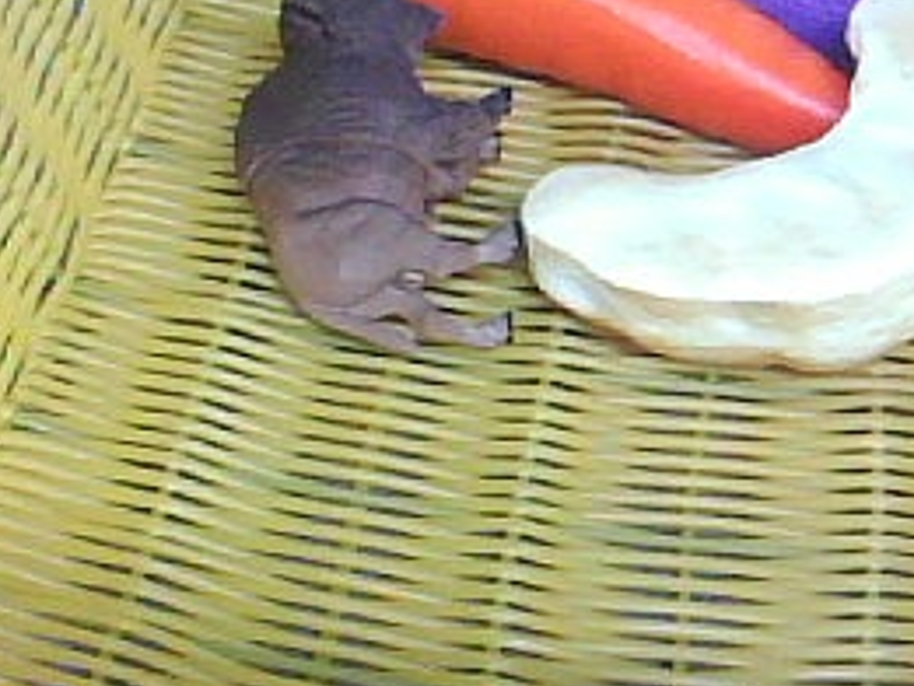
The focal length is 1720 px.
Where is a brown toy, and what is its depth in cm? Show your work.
Position in the image: (348, 152)
Edge pixels: (236, 164), (495, 153)
Apparent span = sqrt((495 - 236)**2 + (164 - 153)**2) = 259 px
Real span ~ 5.9 cm
Distance from the camera = focal length * real span / apparent span = 1720 * 5.9 / 259 = 39.2 cm
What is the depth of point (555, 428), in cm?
35.6
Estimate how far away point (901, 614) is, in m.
0.330
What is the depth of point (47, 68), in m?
0.373
